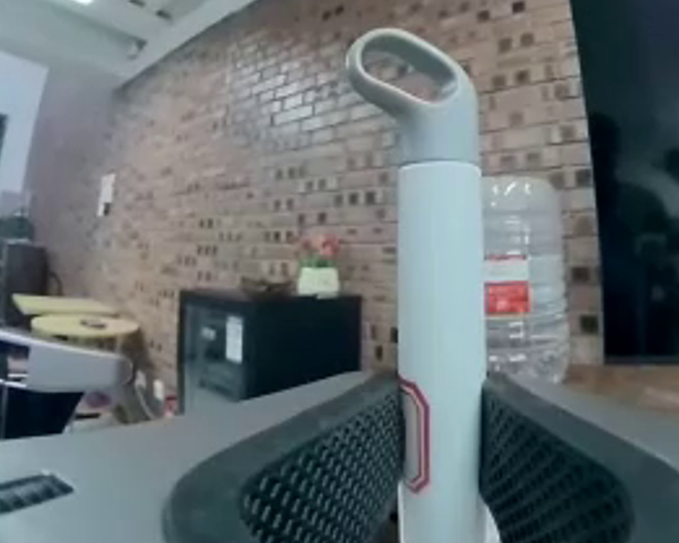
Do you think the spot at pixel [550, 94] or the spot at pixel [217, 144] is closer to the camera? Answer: the spot at pixel [550, 94]
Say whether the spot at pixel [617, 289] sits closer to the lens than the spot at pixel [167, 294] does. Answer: yes
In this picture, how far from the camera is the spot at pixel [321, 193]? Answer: 4.8 ft
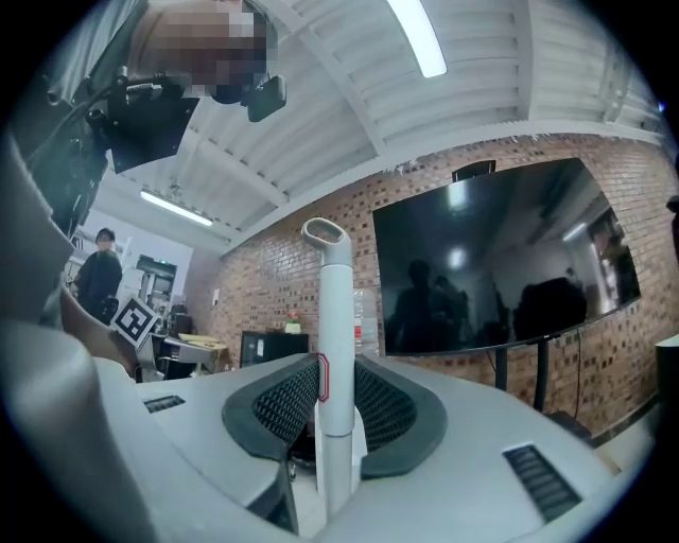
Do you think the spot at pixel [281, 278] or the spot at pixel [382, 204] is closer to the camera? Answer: the spot at pixel [382, 204]
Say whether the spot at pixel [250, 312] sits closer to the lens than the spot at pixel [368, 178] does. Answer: no
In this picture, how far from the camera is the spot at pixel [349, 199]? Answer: 5.0 ft
